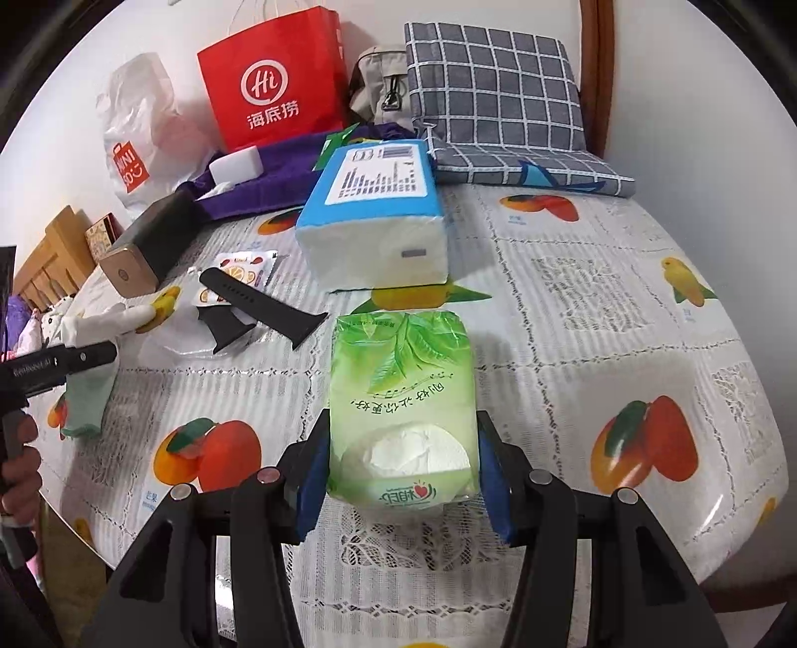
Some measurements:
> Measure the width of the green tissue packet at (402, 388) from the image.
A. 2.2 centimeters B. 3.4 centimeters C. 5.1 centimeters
C
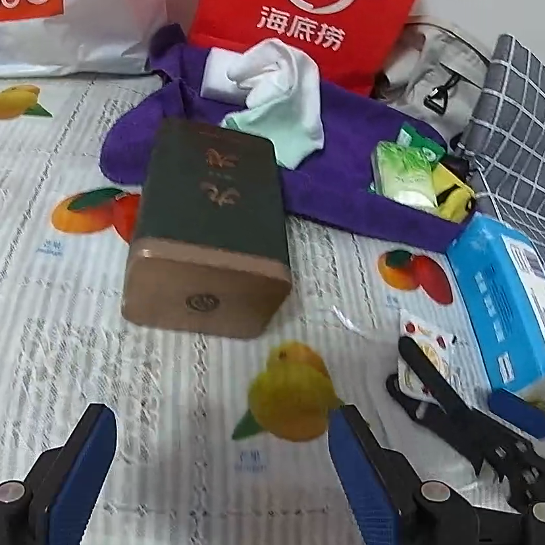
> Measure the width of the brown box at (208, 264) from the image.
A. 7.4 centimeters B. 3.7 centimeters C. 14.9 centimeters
A
